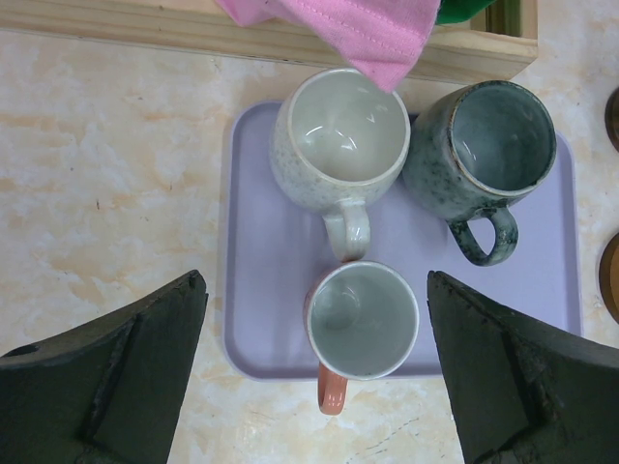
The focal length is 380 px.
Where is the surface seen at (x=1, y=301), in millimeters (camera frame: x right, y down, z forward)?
(-228, 50, 273)

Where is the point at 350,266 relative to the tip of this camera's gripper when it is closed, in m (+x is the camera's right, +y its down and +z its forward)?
(0.020, 0.001, 0.073)

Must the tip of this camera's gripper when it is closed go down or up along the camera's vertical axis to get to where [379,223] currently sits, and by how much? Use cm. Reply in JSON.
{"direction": "up", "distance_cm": 2.7}

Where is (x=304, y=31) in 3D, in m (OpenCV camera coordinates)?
(-0.008, -0.150, 0.280)

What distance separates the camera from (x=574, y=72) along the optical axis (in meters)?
0.368

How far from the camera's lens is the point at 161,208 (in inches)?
11.67

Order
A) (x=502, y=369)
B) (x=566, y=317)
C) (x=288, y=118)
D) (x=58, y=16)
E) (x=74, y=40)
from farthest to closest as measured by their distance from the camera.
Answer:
1. (x=566, y=317)
2. (x=74, y=40)
3. (x=58, y=16)
4. (x=288, y=118)
5. (x=502, y=369)

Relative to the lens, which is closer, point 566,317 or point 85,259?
point 85,259

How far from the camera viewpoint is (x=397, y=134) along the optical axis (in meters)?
0.249

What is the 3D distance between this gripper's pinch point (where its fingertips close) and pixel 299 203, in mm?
131

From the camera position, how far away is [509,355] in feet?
0.278

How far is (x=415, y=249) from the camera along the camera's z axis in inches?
12.68

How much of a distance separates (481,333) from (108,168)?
293 millimetres

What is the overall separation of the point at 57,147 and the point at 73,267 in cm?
9.4

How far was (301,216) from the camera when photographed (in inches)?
12.23

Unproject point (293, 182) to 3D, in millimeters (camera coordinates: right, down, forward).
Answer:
(-14, -33, 247)

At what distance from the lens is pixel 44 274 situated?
0.279 meters

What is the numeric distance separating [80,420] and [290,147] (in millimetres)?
181

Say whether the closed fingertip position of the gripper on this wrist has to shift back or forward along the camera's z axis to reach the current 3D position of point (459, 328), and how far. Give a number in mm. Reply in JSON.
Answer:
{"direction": "back", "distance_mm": 35}

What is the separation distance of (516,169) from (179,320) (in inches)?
10.49

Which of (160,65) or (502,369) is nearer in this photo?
(502,369)

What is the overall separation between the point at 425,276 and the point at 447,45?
7.31 inches

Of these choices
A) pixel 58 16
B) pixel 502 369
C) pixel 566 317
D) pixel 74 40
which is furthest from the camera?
pixel 566 317

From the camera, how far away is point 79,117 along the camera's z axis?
29.4 centimetres

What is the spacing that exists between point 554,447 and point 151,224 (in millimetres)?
286

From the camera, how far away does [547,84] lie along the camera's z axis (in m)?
0.362

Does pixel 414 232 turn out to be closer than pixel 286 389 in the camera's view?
No
